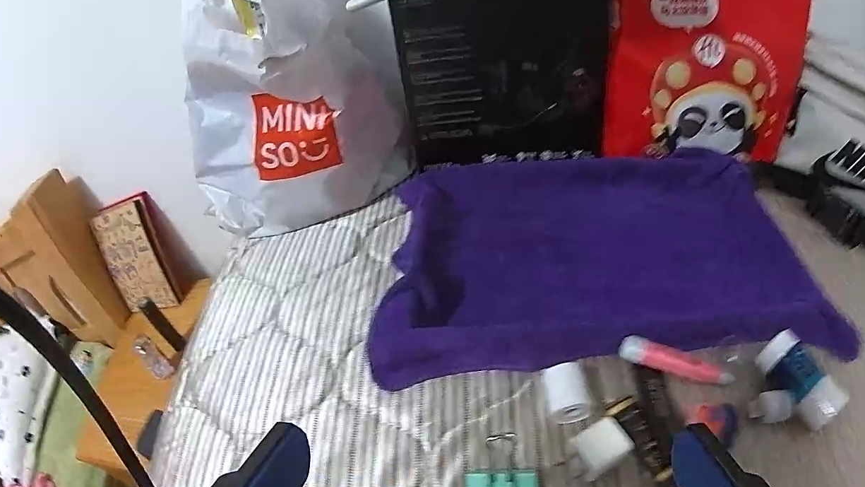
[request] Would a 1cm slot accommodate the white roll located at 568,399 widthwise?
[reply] No
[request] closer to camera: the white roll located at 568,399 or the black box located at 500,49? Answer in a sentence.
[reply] Between the white roll located at 568,399 and the black box located at 500,49, the one that comes first in depth is the white roll.
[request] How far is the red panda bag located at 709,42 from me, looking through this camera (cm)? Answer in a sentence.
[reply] The depth of the red panda bag located at 709,42 is 34.1cm.
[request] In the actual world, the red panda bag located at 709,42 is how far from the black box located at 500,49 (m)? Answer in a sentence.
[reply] A string stretched from the red panda bag located at 709,42 to the black box located at 500,49 would measure 0.214m.
